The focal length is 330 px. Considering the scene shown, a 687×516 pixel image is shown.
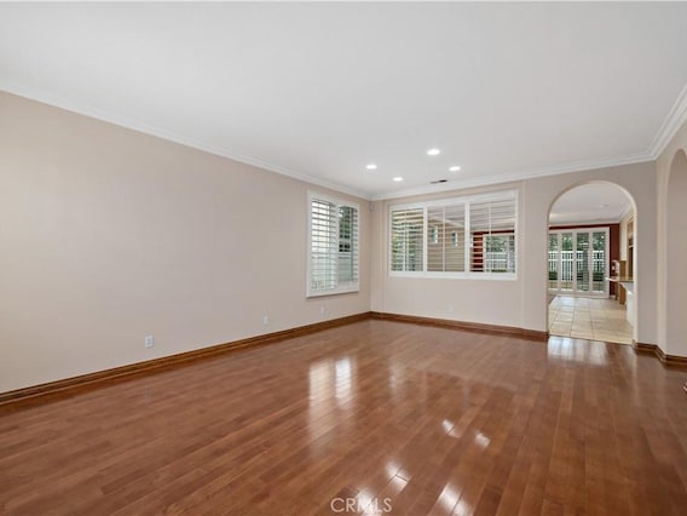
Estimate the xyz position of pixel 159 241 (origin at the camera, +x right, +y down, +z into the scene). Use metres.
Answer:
(-2.12, -0.19, 3.79)

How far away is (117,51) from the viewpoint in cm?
237

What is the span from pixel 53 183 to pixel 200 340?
7.37 ft

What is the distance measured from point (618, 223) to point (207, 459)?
559 inches

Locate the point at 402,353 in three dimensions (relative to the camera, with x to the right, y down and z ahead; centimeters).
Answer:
(77, 126, 444)

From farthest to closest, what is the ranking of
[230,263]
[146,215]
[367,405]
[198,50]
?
1. [230,263]
2. [146,215]
3. [367,405]
4. [198,50]

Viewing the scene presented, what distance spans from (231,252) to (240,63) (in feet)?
8.56

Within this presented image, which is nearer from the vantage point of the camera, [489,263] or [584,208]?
[489,263]

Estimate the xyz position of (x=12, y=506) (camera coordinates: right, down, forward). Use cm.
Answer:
(-162, 122, 161)

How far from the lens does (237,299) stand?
4657 millimetres

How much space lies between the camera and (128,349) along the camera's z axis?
11.6ft

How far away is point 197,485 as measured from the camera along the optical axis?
1.78 meters

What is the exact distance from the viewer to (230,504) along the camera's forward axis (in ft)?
5.37

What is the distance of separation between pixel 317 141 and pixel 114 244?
8.28 feet

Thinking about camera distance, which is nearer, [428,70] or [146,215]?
[428,70]

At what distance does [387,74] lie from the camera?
2.66m

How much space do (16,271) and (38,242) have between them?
0.96 feet

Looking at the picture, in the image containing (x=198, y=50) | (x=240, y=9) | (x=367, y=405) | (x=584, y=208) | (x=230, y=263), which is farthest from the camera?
(x=584, y=208)

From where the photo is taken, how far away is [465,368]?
3.80 metres

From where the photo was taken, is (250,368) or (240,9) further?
(250,368)

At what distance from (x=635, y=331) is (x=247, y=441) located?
17.9 ft

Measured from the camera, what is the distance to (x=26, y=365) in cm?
287

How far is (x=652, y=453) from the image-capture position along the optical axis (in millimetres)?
2138
